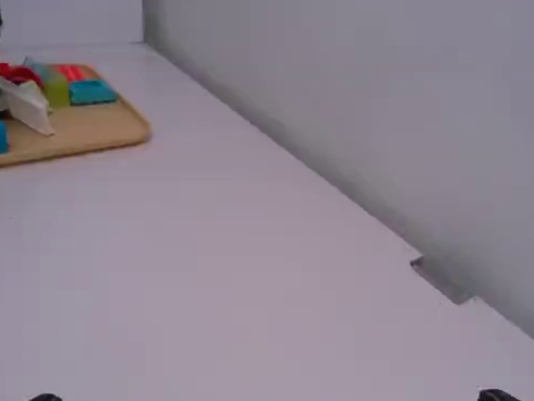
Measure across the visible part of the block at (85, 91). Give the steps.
True size ≈ 5.6 cm
Edges: (70, 93), (112, 90)
Apparent size = √((112 − 70)² + (93 − 90)²) = 42 px
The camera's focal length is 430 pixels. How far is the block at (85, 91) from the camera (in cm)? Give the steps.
Distance = focal length × true size / apparent size = 430 × 5.6 / 42 = 57.3 cm
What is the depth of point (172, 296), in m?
0.35
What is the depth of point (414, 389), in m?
0.33
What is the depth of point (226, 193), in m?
0.48
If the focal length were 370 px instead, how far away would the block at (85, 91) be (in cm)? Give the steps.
Distance = focal length × true size / apparent size = 370 × 5.6 / 42 = 49.3 cm
